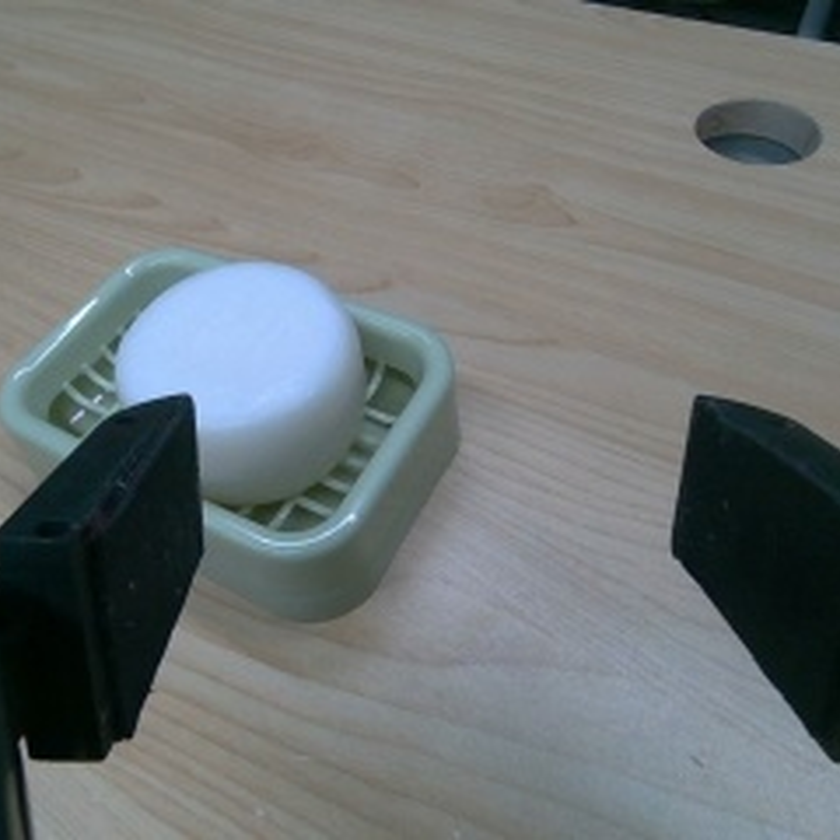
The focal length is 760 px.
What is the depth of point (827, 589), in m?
0.074
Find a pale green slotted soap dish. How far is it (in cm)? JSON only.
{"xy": [407, 481], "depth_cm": 20.3}
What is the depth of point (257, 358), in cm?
19.4
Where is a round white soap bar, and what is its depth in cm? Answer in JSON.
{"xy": [243, 376], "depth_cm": 19.1}
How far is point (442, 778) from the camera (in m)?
0.177
